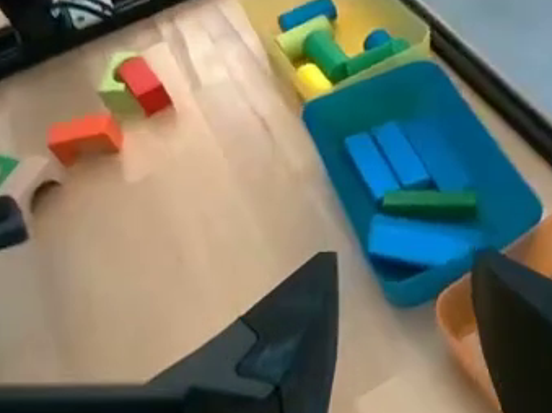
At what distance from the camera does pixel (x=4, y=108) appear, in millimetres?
647 millimetres, roughly.
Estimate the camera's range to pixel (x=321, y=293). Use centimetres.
The camera is 8 centimetres from pixel (x=321, y=293).
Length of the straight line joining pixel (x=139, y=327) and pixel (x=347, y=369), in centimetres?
Roughly 17 centimetres in a straight line.
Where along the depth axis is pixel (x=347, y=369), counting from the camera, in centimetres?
Approximately 38 centimetres.
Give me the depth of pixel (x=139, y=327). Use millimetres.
The depth is 445 millimetres.
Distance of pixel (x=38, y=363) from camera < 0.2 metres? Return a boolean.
false
